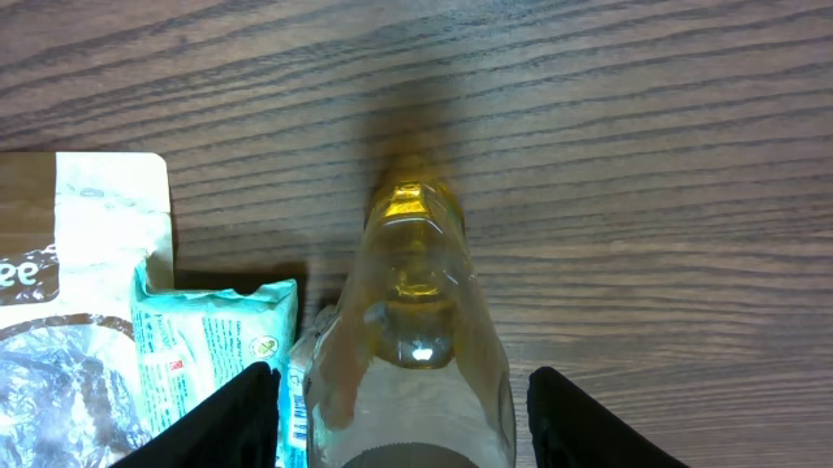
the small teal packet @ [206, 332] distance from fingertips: 130 mm
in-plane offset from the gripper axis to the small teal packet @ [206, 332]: left by 92 mm and down by 47 mm
